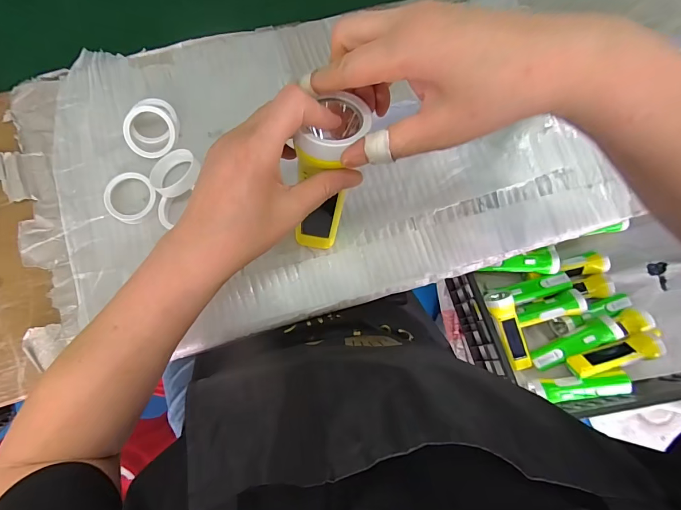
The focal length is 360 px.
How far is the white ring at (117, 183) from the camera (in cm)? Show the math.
Edge pixels: (103, 198), (156, 198)
True span ≈ 5.6 cm
Span in pixels = 156 − 103 = 53 px
Distance from the camera = focal length × true span ÷ span in pixels = 360 × 5.6 ÷ 53 = 38.0 cm
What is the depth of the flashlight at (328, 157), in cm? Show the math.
Edge pixels: (348, 92), (299, 244)
True span ≈ 13.7 cm
Span in pixels = √((348 − 299)² + (244 − 92)²) = 160 px
Distance from the camera = focal length × true span ÷ span in pixels = 360 × 13.7 ÷ 160 = 30.8 cm
